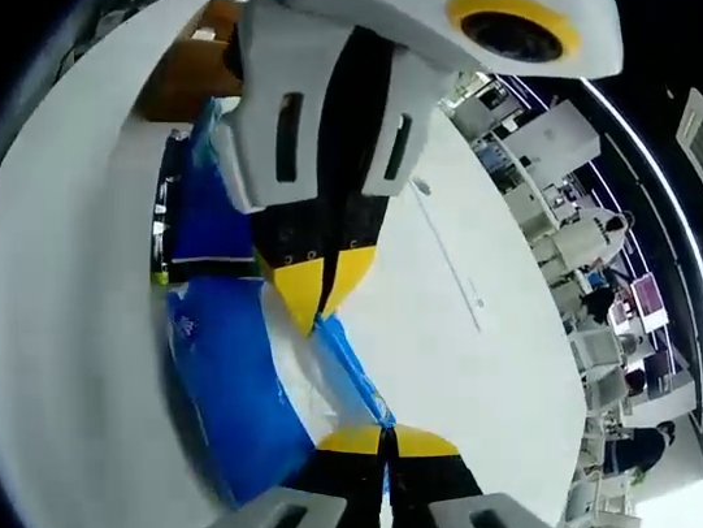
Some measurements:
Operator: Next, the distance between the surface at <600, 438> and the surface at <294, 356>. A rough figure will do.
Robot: 2927 millimeters
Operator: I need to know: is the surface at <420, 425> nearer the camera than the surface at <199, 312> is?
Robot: no
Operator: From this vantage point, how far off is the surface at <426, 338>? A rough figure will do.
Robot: 258 millimeters
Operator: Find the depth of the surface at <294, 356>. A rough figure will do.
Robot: 117 millimeters
